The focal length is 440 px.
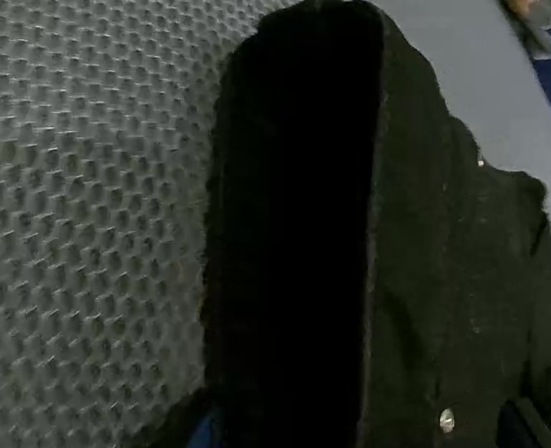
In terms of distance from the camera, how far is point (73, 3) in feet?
0.336

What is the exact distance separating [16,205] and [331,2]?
95mm

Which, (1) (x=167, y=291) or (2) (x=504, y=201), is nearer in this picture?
(1) (x=167, y=291)

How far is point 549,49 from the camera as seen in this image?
510 millimetres

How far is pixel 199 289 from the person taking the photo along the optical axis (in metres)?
0.117

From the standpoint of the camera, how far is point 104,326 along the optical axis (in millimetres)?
96

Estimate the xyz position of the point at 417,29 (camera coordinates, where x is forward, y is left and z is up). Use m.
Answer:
(0.250, -0.083, 0.125)

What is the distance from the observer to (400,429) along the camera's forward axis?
91mm

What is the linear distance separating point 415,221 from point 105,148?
0.261 feet

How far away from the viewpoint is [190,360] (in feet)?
0.361

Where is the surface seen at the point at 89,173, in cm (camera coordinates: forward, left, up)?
(10.1, 4.6, 1.3)

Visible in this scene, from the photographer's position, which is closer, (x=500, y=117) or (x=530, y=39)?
(x=500, y=117)

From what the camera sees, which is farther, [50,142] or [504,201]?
[504,201]

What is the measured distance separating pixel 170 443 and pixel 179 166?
71 millimetres

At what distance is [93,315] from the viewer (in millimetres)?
95

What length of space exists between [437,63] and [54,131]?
241 millimetres

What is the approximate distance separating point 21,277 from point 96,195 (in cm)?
2.7

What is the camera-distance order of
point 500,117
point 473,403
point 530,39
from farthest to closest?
1. point 530,39
2. point 500,117
3. point 473,403

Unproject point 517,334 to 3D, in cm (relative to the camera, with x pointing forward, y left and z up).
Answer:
(25.8, -16.1, -7.2)

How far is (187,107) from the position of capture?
0.411 ft

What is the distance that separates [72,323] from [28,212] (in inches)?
1.05

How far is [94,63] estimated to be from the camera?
0.343ft

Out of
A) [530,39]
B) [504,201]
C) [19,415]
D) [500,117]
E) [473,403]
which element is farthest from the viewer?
[530,39]
